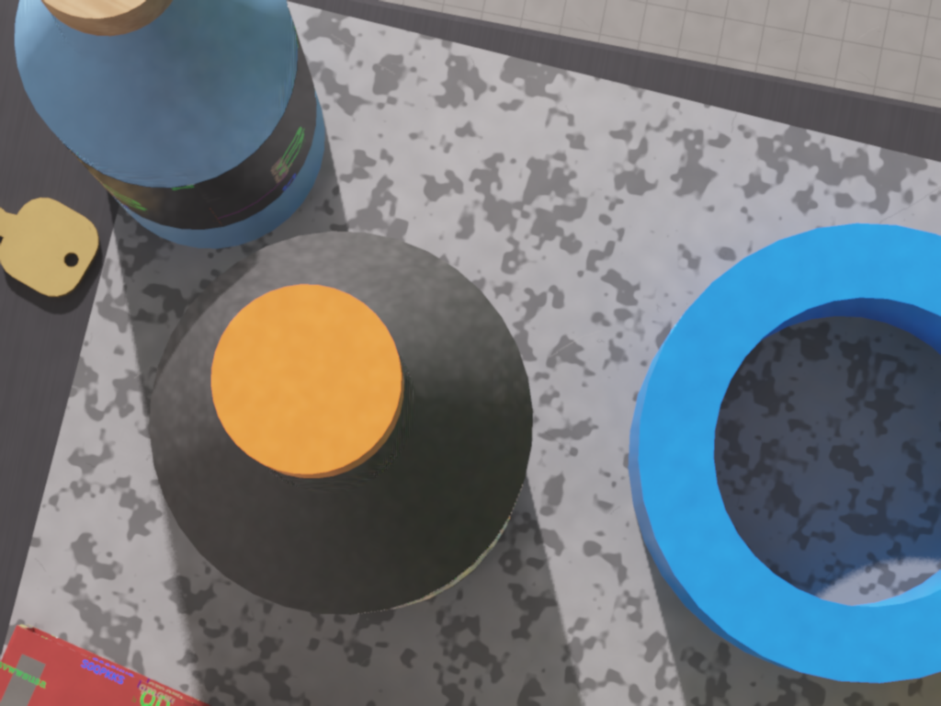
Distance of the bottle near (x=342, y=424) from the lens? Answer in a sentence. From the lens, the bottle near (x=342, y=424) is about 452 millimetres away.
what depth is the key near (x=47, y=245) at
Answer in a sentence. From where the picture was taken, the key near (x=47, y=245) is about 755 millimetres away.
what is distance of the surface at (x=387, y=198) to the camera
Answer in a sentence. As far as I can tell, the surface at (x=387, y=198) is 759 millimetres from the camera.
